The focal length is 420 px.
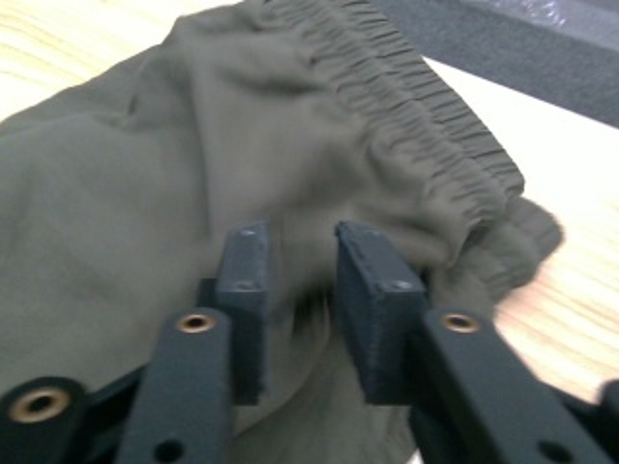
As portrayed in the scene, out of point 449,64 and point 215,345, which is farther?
point 449,64

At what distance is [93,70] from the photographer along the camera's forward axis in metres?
0.242

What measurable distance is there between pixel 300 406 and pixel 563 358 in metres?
0.111

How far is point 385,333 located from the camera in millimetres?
78

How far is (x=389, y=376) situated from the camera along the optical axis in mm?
78

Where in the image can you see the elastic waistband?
(428, 145)

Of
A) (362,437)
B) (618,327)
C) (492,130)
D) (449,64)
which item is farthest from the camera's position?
(449,64)

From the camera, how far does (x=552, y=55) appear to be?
4.076ft

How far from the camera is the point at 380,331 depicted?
0.077 metres

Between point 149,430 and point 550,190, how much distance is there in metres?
0.224

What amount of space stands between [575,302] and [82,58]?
29.5 cm

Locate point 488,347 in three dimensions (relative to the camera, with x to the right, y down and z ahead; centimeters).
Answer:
(2.7, 1.8, 6.8)

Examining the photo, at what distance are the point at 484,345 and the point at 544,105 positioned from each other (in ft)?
0.729

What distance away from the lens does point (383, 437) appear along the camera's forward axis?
6.06 inches

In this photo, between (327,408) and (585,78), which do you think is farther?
(585,78)

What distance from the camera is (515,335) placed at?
0.186m

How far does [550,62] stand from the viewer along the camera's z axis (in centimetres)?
122.9

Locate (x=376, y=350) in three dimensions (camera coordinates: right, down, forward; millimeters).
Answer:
(12, 22, 78)
